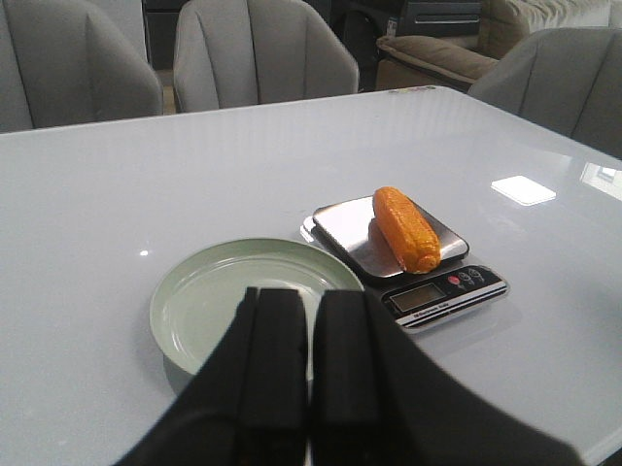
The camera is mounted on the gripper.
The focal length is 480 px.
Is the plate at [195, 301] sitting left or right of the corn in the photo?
Left.
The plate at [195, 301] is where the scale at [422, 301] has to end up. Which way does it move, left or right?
Left.
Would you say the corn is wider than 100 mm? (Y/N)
N.
